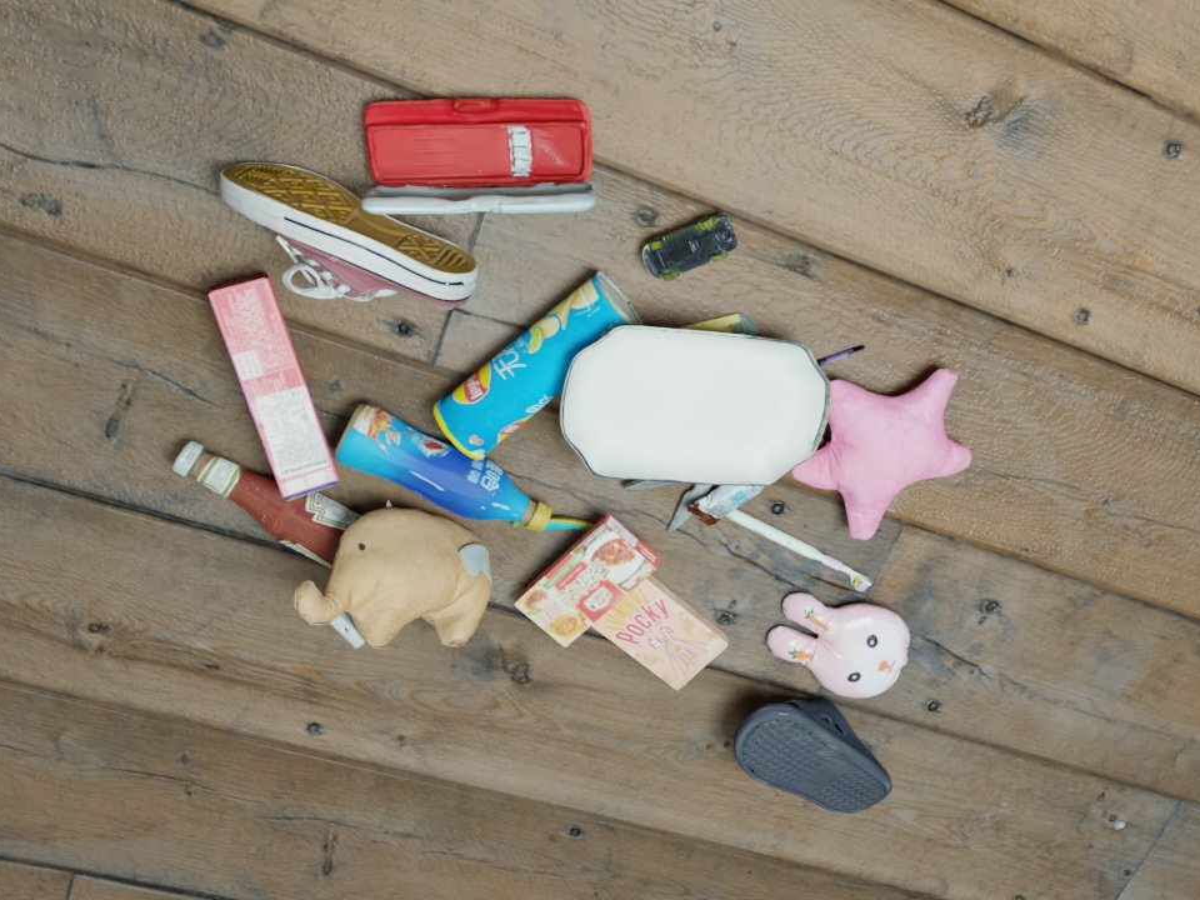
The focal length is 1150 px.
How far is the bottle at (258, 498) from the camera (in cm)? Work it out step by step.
Opposite edges: (179, 450), (339, 540)
True span ≈ 18.4 cm
Apparent span = √((339 - 179)² + (540 - 450)²) = 184 px
Distance from the camera = focal length · true span / apparent span = 1150 · 18.4 / 184 = 115.0 cm
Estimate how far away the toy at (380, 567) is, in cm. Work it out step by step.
Opposite edges: (297, 586), (492, 586)
True span ≈ 19.2 cm
Apparent span = 492 - 297 = 195 px
Distance from the camera = focal length · true span / apparent span = 1150 · 19.2 / 195 = 113.2 cm
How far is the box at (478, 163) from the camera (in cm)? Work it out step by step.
Opposite edges: (366, 156), (591, 156)
True span ≈ 19.8 cm
Apparent span = 591 - 366 = 225 px
Distance from the camera = focal length · true span / apparent span = 1150 · 19.8 / 225 = 101.2 cm
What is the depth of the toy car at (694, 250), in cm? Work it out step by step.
Opposite edges: (644, 266), (733, 226)
True span ≈ 9.3 cm
Apparent span = √((733 - 644)² + (266 - 226)²) = 98 px
Distance from the camera = focal length · true span / apparent span = 1150 · 9.3 / 98 = 109.1 cm
